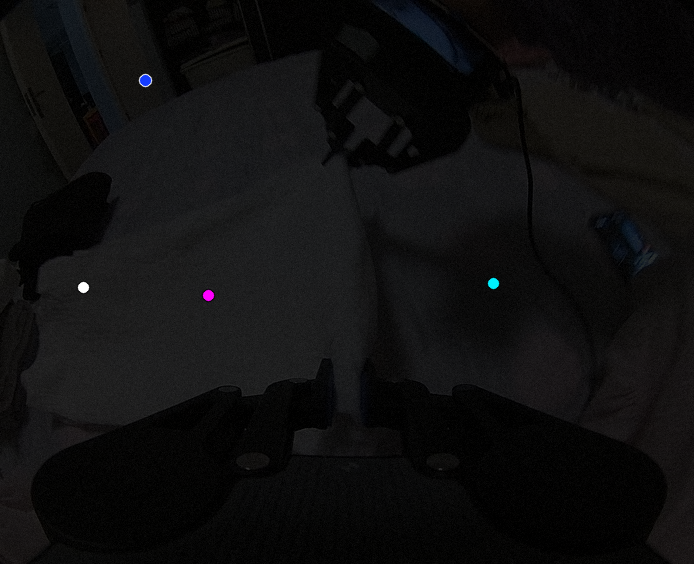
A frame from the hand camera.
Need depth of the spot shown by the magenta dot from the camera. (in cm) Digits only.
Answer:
29
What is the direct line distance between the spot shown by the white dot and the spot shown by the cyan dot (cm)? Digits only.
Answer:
44
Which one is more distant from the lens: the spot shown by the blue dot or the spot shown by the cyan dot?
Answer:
spot shown by the blue dot
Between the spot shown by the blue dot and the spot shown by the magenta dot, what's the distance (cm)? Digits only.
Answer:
354
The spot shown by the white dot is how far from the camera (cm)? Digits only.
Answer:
28
